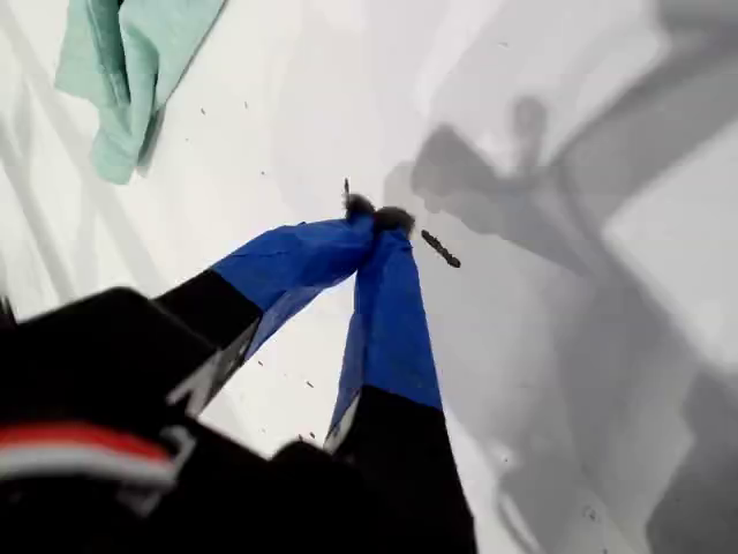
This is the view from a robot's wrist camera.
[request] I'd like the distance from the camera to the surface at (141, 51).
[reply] 11.4 inches.
